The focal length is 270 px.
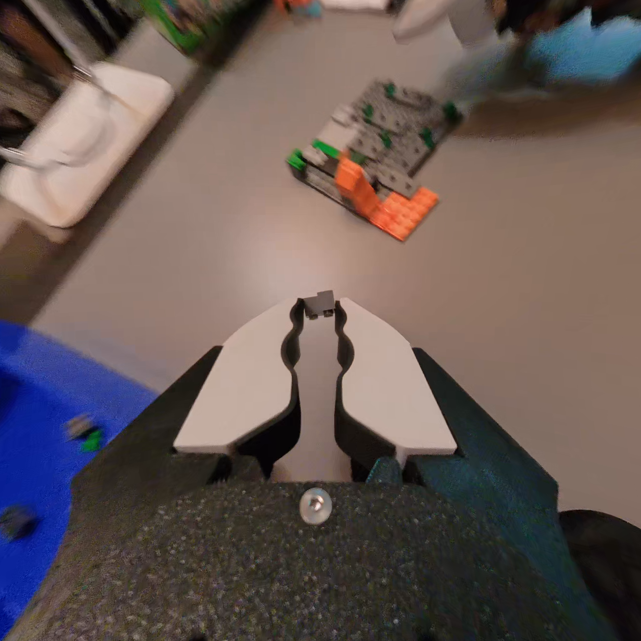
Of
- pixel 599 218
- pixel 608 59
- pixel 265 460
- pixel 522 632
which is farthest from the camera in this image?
pixel 608 59

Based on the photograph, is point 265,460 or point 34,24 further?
point 34,24

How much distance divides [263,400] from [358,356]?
0.111ft

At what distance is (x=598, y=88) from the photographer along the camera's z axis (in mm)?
217

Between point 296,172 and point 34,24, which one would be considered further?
point 34,24

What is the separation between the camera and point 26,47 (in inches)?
56.40

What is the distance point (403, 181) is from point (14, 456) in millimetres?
422

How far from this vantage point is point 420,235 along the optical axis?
21.8cm

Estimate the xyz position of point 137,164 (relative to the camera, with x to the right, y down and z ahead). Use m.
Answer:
(-0.213, -0.182, 0.314)

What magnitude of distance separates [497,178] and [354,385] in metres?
0.23

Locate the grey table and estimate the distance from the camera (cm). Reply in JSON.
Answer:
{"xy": [208, 277], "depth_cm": 25.2}

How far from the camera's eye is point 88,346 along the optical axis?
0.26 meters

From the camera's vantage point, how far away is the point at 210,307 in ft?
0.80

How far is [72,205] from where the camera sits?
31.3 centimetres

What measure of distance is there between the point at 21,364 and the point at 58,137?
37.8 centimetres

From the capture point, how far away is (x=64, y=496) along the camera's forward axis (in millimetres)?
221

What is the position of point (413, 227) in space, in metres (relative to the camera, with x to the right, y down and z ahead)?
(0.076, -0.076, 0.220)

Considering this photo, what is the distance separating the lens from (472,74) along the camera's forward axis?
24.6cm
